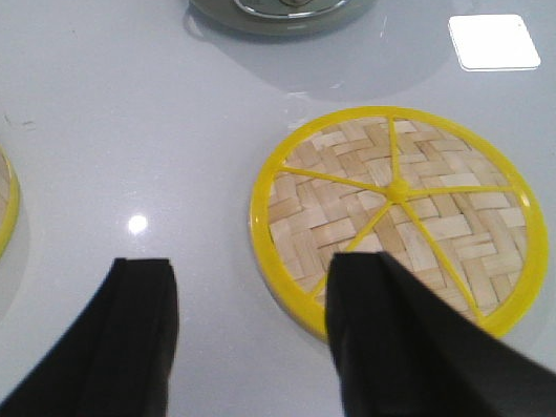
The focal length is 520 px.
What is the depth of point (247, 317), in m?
0.38
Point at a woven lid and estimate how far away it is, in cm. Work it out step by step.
Pixel: (403, 212)
Opposite edges: (250, 224), (543, 220)
Apparent size = sqrt((543 - 250)^2 + (224 - 220)^2) = 293 px
Physical size ≈ 22.1 cm
Depth = focal length * physical size / apparent size = 520 * 22.1 / 293 = 39.2 cm
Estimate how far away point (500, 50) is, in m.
0.53
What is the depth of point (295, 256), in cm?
37.7
